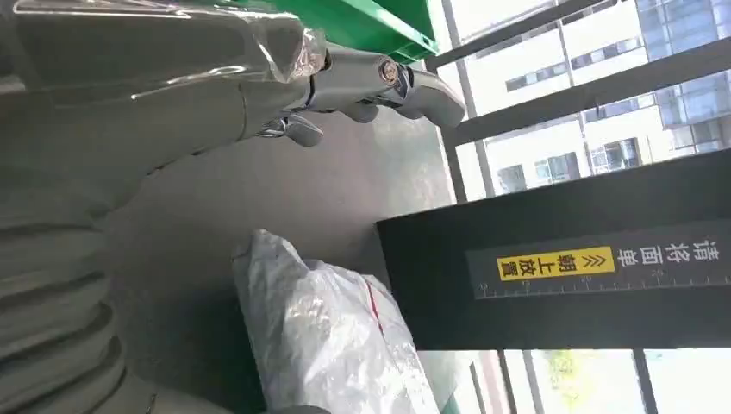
how far is it the point at x=132, y=341 to the point at x=513, y=252
[metres] Roughly is fine. Answer in a sentence. -> From the point at x=132, y=341 to the point at x=513, y=252 it is 0.27 m.
how far is it the point at x=615, y=228 to the point at x=613, y=307
[metres] Roughly is fine. Answer in a sentence. -> From the point at x=615, y=228 to the point at x=613, y=307 it is 0.06 m.
how far is it the point at x=512, y=284 to the point at x=532, y=217
[metres] Roughly is fine. Answer in a sentence. -> From the point at x=512, y=284 to the point at x=532, y=217 it is 0.06 m.
Estimate the camera's range to the point at x=512, y=284. [metres] Roughly is fine. Answer in a sentence. -> The depth of the point at x=512, y=284 is 0.31 m.
